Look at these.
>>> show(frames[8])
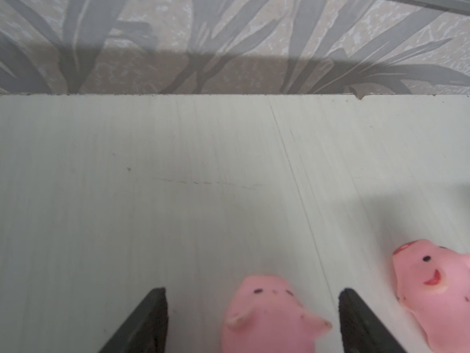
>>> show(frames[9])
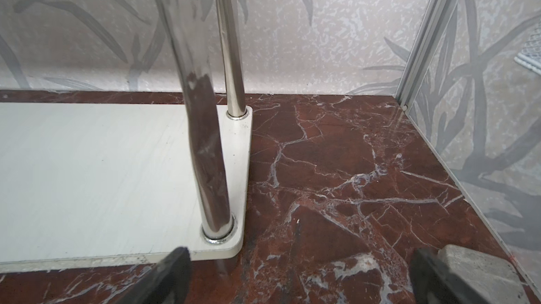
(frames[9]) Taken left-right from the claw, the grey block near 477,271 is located 17.4 centimetres to the right.
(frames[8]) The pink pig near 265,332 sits 1.3 centimetres from the gripper's fingertips.
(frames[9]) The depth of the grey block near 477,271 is 22.8 centimetres.
